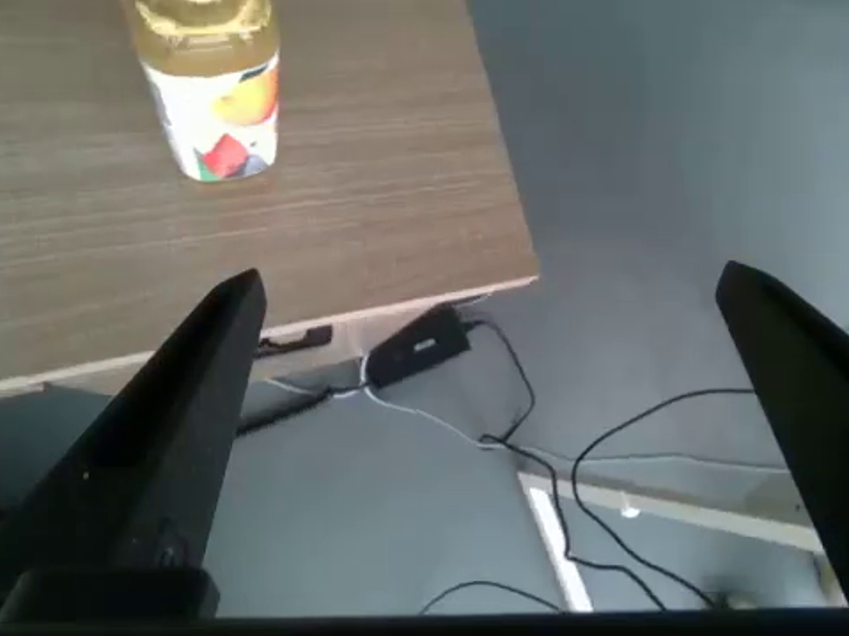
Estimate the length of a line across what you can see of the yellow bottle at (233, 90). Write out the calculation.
Actual span ≈ 5.4 cm
Edges: (151, 90), (279, 90)
Span in pixels = 279 - 151 = 128 px
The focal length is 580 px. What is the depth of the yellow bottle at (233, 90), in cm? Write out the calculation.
Depth = focal length · actual span / span in pixels = 580 · 5.4 / 128 = 24.5 cm
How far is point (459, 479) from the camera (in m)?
1.111
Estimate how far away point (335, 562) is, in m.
1.015
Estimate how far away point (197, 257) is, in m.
0.352
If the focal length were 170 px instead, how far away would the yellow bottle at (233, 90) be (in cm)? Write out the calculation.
Depth = focal length · actual span / span in pixels = 170 · 5.4 / 128 = 7.2 cm
